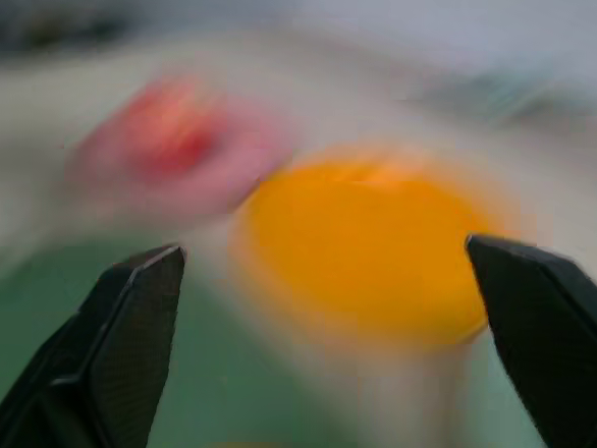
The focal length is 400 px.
In this image, the depth of the surface at (x=154, y=127) is roughly 345 mm.
The surface at (x=580, y=311) has a depth from the camera of 64 mm.
Taking depth into account, the surface at (x=117, y=354) and the surface at (x=488, y=112) are 564 mm apart.
